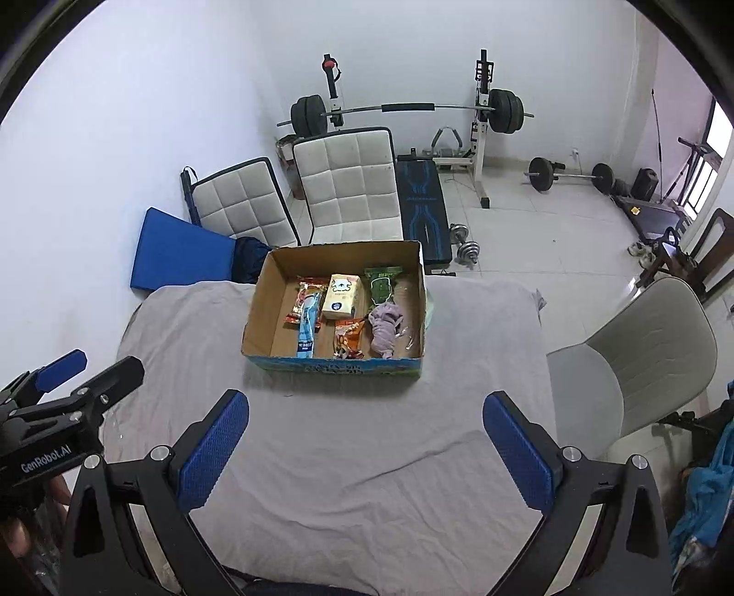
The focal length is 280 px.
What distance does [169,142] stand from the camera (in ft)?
2.601

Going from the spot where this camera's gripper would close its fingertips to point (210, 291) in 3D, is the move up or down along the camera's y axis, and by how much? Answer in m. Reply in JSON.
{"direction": "up", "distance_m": 0.078}

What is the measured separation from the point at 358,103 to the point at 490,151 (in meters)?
1.135

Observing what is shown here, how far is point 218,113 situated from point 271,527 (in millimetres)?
1654

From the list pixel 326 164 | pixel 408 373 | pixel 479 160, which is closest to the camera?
pixel 408 373

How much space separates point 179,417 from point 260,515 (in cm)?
29.5

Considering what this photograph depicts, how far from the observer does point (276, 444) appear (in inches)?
19.24

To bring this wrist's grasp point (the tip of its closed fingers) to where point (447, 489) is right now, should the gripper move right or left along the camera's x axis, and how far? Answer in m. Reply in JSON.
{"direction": "right", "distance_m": 0.136}

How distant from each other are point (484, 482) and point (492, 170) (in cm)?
234.0

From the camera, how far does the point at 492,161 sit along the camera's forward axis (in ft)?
6.578

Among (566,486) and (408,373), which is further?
(408,373)

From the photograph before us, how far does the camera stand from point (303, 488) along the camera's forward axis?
0.437 m

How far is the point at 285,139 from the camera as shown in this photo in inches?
70.17

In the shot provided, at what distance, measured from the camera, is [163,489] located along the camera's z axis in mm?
50

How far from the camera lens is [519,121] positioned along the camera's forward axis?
128.7 cm

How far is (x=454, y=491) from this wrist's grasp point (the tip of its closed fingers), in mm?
400

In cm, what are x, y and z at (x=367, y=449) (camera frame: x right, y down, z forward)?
(0.5, 26.0, 47.1)

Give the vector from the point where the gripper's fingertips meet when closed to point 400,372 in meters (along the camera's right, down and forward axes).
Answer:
(0.064, 0.084, 0.381)

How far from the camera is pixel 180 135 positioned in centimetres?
84.0

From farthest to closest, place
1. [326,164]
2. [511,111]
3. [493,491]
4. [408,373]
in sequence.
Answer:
[511,111]
[326,164]
[408,373]
[493,491]

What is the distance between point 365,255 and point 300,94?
1.818 m

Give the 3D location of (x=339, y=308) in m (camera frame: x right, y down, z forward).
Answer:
(-0.052, 0.003, 0.586)

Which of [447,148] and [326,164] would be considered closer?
[326,164]

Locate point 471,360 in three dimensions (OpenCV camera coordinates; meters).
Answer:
(0.209, 0.105, 0.524)

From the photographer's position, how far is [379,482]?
43.2 cm

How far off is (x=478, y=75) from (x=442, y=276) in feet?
5.217

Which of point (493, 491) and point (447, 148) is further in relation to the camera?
point (447, 148)
